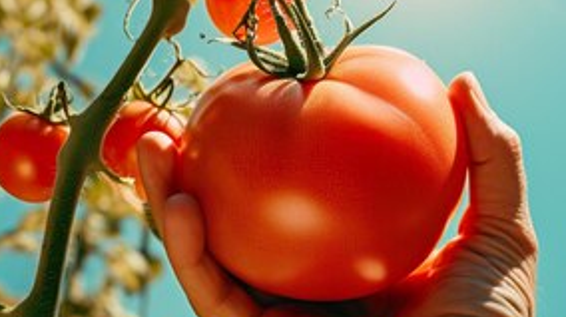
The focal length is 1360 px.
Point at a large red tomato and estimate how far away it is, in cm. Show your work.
Position in the image: (325, 174)
Edges: (182, 188), (465, 146)
Span in the image = sqrt((465 - 182)^2 + (188 - 146)^2) = 286 px
Real span ≈ 8.8 cm
Distance = focal length * real span / span in the image = 1360 * 8.8 / 286 = 41.8 cm
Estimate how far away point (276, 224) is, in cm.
41.4
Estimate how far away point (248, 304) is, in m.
0.450
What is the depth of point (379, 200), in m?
0.415
